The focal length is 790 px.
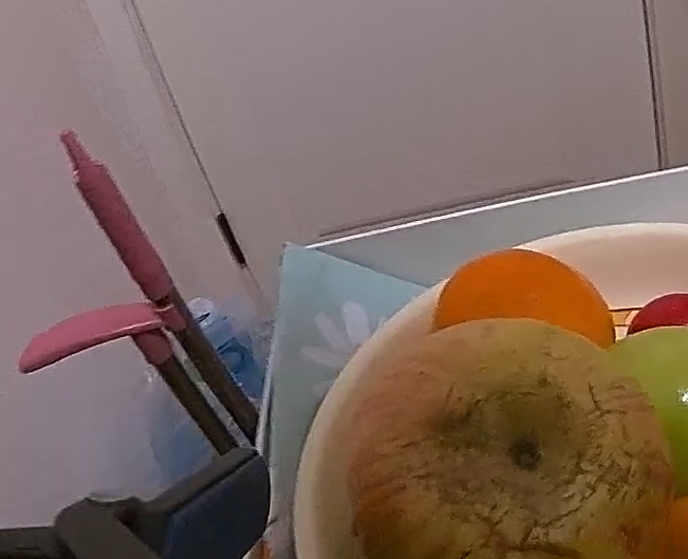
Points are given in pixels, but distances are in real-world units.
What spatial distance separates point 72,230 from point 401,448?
3.115 ft

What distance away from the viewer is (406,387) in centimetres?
15.7

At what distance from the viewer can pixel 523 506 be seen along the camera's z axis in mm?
139

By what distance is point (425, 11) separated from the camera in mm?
1124

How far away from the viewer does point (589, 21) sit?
111.0cm

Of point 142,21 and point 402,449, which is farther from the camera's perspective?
point 142,21

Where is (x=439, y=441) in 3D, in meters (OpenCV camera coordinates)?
(0.018, 0.031, 0.147)

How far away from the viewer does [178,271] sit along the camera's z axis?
1.313m

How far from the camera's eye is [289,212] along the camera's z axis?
1.364 metres

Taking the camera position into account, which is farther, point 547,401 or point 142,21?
point 142,21

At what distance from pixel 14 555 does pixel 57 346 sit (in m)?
0.407

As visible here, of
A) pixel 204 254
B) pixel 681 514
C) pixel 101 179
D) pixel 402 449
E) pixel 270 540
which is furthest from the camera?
pixel 204 254

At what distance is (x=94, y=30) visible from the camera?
1.142 m

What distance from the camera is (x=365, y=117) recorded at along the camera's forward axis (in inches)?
48.90

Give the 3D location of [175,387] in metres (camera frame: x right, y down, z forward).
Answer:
(-0.113, 0.070, 0.514)

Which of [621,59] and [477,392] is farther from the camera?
[621,59]

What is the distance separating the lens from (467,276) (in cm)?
25.2

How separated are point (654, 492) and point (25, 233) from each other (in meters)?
0.891

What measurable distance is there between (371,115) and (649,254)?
998 millimetres

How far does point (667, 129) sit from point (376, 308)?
1.080m

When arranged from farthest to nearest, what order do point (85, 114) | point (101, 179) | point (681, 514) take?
1. point (85, 114)
2. point (101, 179)
3. point (681, 514)

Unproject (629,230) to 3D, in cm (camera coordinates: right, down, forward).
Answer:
(10.5, -1.8, 27.8)

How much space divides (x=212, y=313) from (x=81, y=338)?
38.5cm
